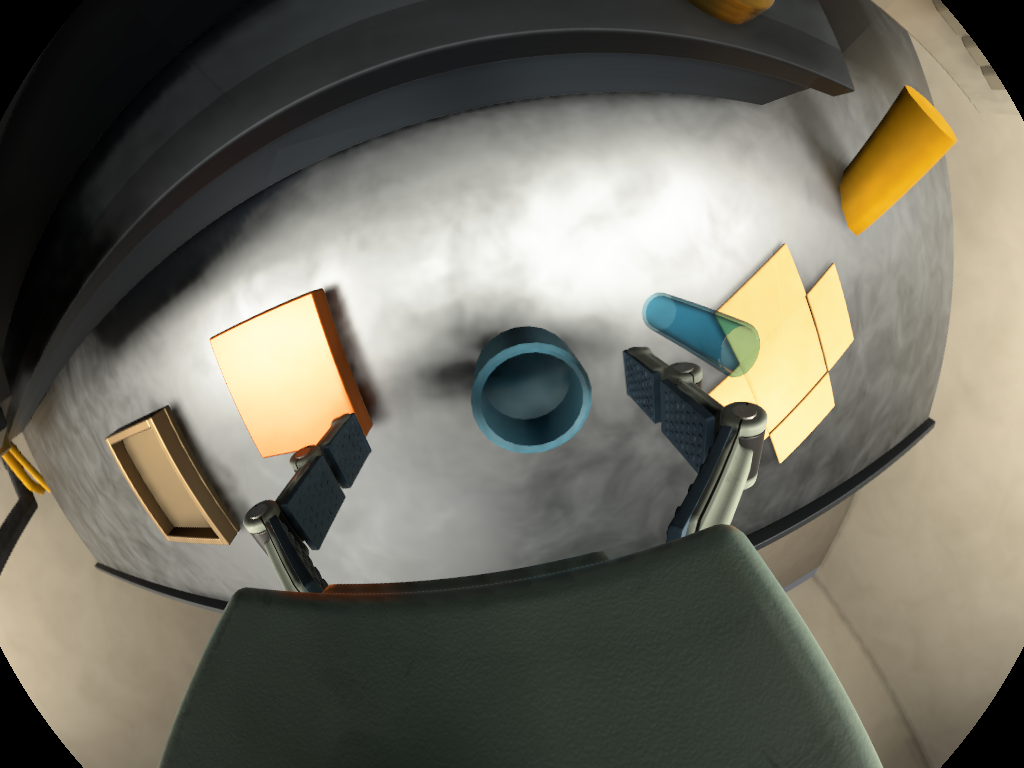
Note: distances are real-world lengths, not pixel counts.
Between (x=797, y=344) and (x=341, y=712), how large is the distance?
0.333 meters

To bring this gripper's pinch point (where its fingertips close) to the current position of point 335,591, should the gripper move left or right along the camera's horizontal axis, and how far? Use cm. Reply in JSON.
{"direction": "left", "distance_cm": 2.1}

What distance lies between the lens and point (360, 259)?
0.186 metres

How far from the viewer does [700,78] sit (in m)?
0.124

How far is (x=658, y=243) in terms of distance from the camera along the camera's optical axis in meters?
0.192

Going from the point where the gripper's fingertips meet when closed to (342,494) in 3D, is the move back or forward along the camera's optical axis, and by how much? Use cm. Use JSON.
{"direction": "back", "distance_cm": 3.2}

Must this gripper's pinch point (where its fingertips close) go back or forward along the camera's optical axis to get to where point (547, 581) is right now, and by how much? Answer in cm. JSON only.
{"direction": "back", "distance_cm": 12.8}

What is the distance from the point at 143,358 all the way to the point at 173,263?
0.356 feet

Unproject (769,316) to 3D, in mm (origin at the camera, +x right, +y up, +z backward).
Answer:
(194, 51, -208)

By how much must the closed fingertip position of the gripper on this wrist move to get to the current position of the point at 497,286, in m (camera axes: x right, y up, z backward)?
(0.003, 0.067, -0.029)

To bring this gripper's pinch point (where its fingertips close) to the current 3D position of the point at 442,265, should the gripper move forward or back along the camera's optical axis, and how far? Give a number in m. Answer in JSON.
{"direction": "forward", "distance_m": 0.022}

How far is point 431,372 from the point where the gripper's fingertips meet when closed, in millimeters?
63

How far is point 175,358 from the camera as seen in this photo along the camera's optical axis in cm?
19.6

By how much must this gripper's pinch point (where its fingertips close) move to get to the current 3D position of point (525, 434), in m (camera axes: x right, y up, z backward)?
(0.019, -0.021, -0.038)

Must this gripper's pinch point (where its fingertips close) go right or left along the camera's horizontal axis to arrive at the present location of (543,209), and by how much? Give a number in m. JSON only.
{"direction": "right", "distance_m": 0.029}

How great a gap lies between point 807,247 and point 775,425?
15.8 centimetres

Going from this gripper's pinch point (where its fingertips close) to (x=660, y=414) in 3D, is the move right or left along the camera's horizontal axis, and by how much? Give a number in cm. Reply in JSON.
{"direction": "right", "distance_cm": 7.5}

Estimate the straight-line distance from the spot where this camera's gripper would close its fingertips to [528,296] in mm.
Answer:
73

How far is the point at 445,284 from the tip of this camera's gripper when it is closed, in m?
0.078

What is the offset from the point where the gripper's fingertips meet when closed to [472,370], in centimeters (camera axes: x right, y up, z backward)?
(-1.4, 1.8, -4.8)
